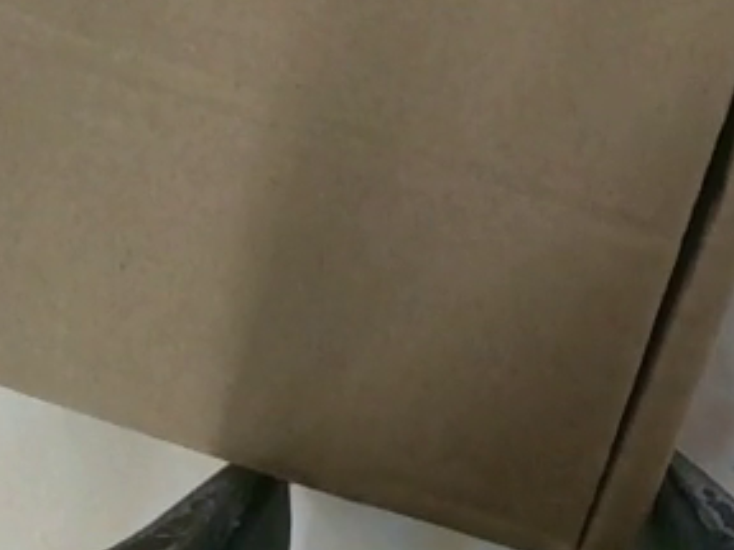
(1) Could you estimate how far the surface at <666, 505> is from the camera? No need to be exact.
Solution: around 122 mm
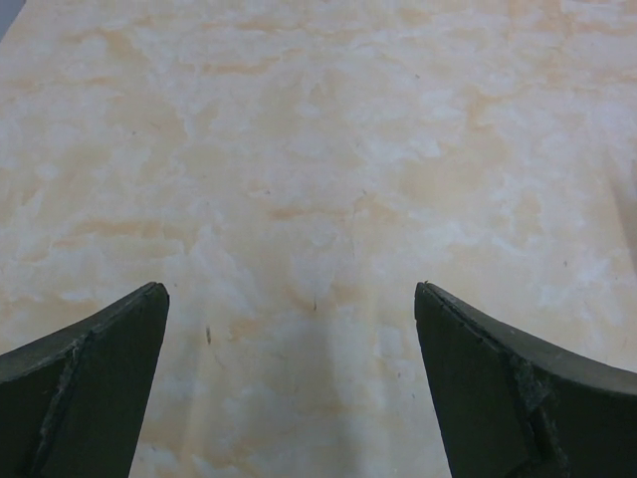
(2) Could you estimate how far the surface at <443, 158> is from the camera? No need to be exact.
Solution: around 274 mm
